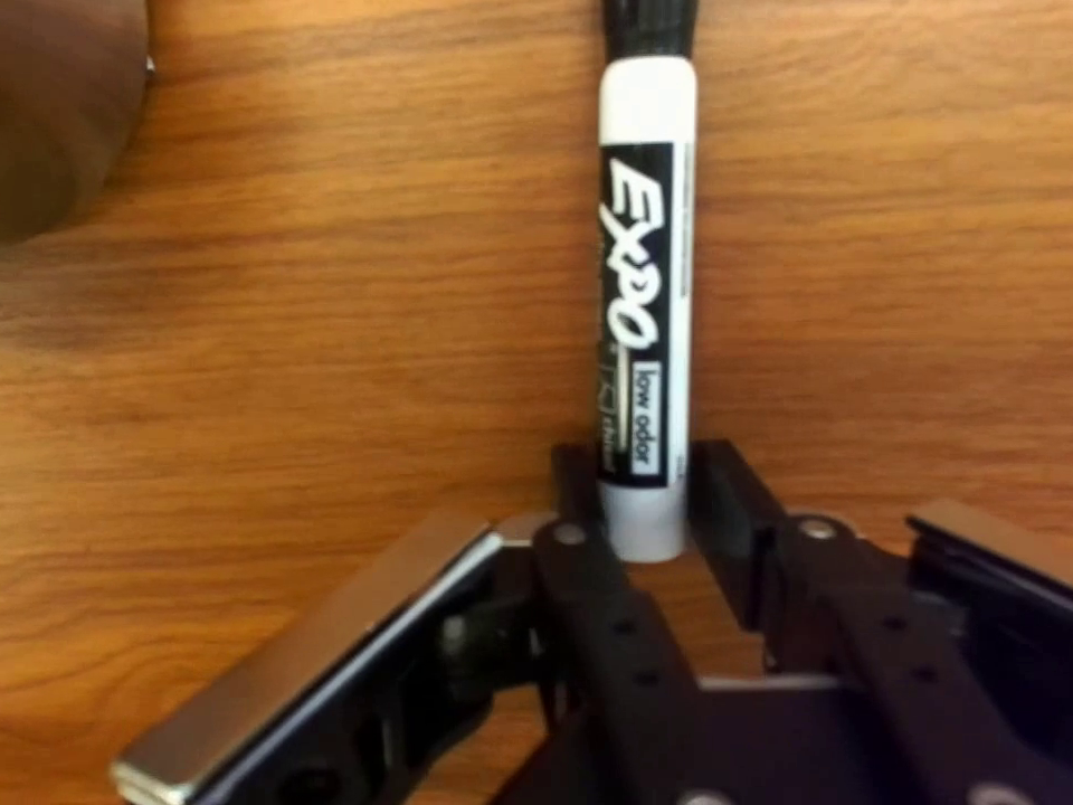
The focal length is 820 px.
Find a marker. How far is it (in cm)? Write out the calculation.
Position in the image: (652, 85)
Edges: (601, 280), (689, 281)
Size in pixels = sqrt((689 - 601)^2 + (281 - 280)^2) = 88 px
Actual size: about 1.6 cm
Depth = focal length * actual size / size in pixels = 820 * 1.6 / 88 = 14.9 cm
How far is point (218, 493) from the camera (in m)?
0.194
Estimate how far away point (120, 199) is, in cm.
17.8
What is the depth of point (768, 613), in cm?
12.4
